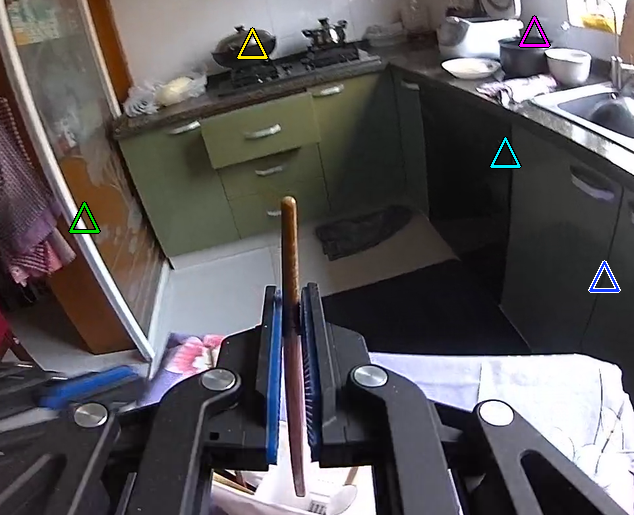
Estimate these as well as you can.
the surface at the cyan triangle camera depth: 1.02 m
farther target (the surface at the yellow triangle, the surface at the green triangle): the surface at the yellow triangle
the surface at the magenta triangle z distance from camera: 1.26 m
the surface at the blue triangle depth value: 0.74 m
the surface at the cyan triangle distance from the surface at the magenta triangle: 0.72 m
